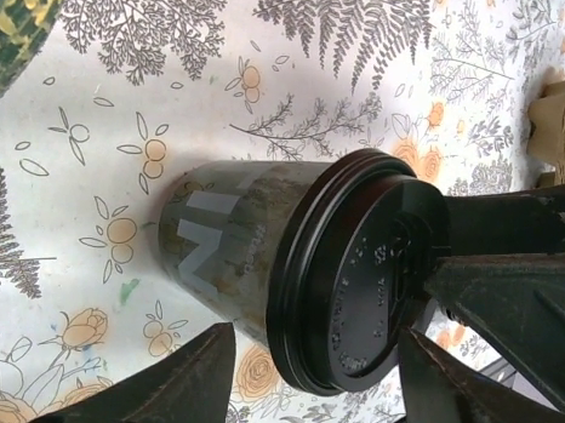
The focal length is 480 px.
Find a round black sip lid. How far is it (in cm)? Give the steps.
Location: (366, 238)
Endpoints: (322, 394), (390, 156)
Size in the image = √((390 − 322)² + (394 − 156)²) = 248 px
Actual size ≈ 8.3 cm
Depth = focal length × actual size / size in the image = 480 × 8.3 / 248 = 16.1 cm
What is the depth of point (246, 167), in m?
0.193
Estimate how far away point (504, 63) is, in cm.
42.1
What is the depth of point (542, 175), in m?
0.573
